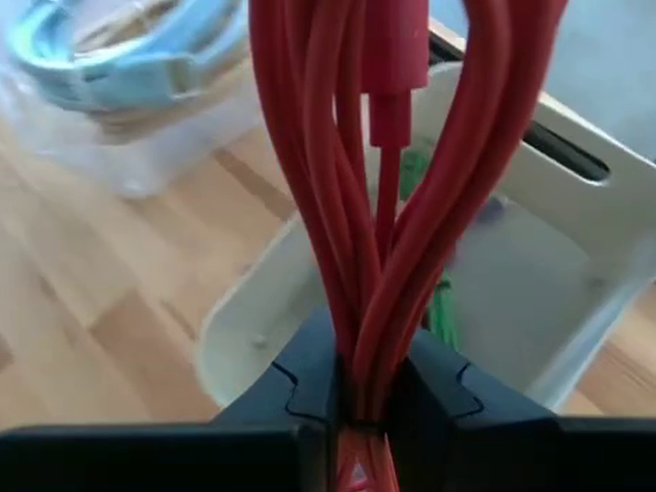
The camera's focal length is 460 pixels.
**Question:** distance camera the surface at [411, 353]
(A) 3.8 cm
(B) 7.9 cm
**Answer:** (B)

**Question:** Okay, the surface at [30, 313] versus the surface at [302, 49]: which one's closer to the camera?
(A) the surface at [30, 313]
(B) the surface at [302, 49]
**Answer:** (B)

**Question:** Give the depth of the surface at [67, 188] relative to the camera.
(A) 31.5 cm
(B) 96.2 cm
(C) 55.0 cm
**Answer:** (A)

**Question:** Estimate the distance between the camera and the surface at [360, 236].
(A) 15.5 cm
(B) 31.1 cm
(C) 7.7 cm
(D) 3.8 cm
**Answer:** (C)

